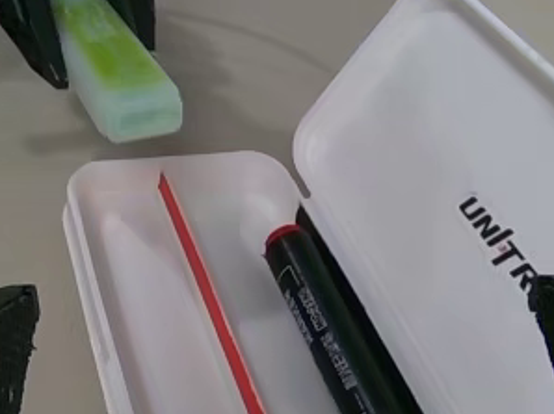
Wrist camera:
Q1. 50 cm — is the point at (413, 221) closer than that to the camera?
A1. Yes.

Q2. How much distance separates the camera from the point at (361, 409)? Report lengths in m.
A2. 0.214 m.

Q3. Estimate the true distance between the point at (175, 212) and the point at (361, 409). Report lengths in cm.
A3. 10.0 cm.

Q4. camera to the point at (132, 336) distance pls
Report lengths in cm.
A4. 23.3 cm.

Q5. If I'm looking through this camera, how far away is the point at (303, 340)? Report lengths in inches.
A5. 9.6 in.

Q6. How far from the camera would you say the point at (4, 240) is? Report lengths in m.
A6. 0.262 m.

